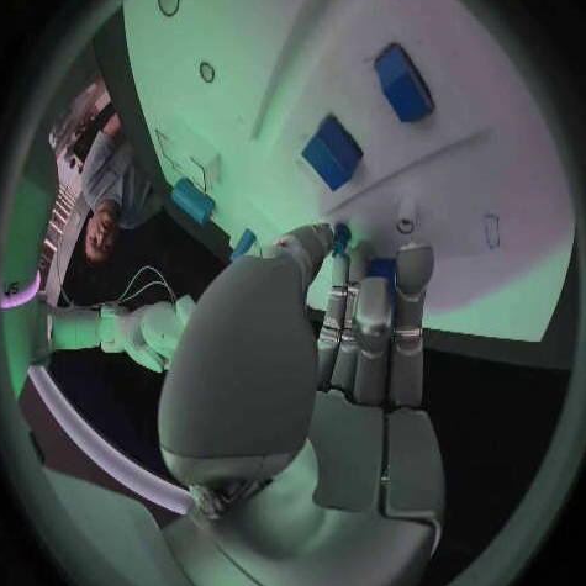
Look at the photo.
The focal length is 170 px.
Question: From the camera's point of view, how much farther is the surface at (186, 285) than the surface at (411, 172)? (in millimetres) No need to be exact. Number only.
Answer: 548

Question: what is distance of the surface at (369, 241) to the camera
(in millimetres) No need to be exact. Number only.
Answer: 116

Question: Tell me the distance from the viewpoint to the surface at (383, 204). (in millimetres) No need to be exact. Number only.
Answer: 84

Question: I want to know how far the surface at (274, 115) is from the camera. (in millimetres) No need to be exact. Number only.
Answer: 73

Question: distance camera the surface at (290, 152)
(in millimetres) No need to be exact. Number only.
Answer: 88

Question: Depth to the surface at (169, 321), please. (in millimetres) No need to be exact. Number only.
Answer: 262

